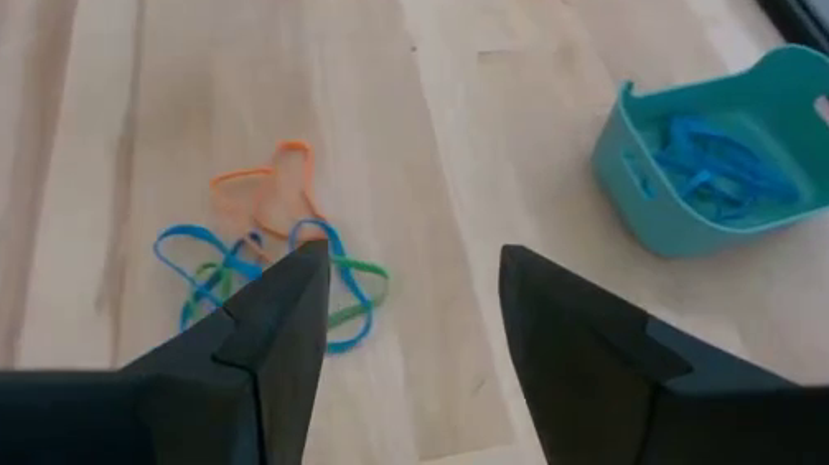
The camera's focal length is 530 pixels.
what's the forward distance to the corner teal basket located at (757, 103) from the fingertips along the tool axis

0.255 m

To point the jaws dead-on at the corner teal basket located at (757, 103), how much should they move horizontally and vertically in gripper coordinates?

right: 0.250 m, then down: 0.027 m

